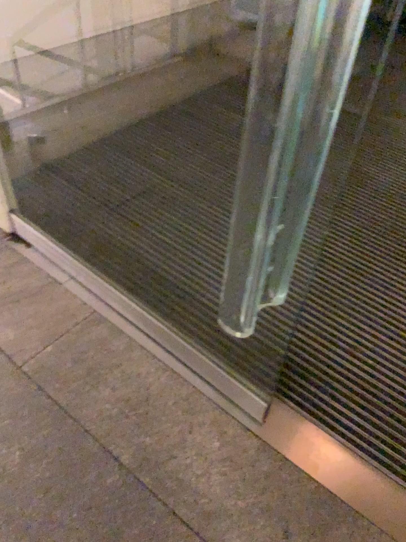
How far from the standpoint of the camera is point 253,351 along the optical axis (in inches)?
60.1

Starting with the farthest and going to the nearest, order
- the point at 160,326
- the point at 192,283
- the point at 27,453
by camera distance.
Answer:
the point at 192,283
the point at 160,326
the point at 27,453

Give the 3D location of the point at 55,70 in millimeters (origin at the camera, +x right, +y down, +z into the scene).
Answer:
(-822, -1090, 2531)

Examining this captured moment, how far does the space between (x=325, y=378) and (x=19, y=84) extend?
2.14 metres

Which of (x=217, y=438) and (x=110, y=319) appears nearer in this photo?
(x=217, y=438)

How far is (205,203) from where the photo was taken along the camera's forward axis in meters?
2.09

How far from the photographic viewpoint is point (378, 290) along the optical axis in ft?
5.76

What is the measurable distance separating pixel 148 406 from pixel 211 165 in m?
1.38

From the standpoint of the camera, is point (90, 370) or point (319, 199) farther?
point (319, 199)

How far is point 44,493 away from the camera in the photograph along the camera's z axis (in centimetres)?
115

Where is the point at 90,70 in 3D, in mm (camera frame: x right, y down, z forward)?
(-670, -1176, 2729)

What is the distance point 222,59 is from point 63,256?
2.31 metres

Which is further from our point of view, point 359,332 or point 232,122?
point 232,122

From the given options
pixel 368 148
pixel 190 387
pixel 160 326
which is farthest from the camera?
pixel 368 148

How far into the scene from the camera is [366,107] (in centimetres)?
293

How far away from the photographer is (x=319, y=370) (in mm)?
1476

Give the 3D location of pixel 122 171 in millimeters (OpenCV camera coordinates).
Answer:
(-393, -463, 2240)

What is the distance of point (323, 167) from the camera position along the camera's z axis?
2.42 meters

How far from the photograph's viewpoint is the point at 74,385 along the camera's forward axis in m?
1.38

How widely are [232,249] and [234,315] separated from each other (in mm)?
355

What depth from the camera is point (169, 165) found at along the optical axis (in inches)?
90.8

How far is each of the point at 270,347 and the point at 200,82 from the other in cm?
215

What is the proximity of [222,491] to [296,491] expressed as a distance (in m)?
0.20
